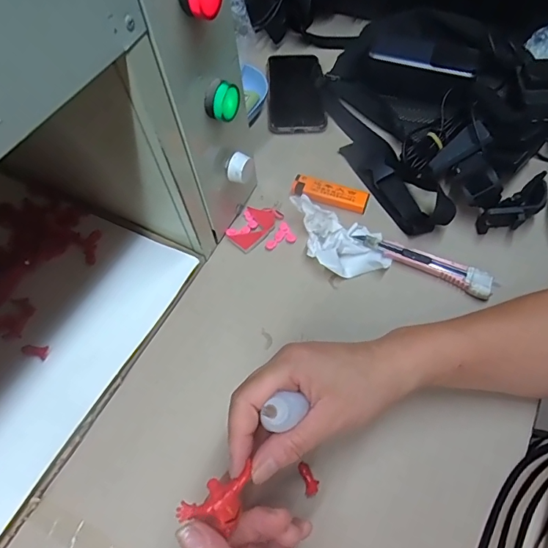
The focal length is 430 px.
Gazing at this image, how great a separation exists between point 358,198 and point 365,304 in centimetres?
11.4

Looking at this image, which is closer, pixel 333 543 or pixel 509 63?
pixel 333 543

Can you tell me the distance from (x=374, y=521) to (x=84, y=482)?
0.215m

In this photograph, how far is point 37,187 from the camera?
0.470m

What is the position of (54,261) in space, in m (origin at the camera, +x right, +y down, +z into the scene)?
(-0.198, -0.012, 0.420)

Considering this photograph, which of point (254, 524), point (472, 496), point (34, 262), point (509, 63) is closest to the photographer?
point (254, 524)

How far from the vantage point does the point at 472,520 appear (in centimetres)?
29.9

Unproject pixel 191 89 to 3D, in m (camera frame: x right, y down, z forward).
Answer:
(-0.056, -0.130, 0.310)

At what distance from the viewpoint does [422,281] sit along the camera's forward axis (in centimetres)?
40.2

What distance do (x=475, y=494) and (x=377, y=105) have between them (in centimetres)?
42.3

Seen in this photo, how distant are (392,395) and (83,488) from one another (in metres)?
0.235

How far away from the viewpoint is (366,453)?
12.90 inches

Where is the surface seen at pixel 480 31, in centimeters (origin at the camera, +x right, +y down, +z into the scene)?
(26.9, -31.3, 52.9)

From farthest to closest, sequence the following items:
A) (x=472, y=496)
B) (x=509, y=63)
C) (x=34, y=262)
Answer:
(x=509, y=63)
(x=34, y=262)
(x=472, y=496)

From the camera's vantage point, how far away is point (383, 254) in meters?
0.412

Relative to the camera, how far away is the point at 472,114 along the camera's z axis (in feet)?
1.440

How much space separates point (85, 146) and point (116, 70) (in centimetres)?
10.5

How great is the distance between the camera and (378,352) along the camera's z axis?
0.289 m

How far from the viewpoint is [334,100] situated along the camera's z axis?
1.742 ft

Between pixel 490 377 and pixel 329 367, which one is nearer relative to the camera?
pixel 329 367

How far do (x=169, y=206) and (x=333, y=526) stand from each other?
27.8cm

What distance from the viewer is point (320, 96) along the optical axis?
0.530 metres

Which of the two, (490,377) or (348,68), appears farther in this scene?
(348,68)
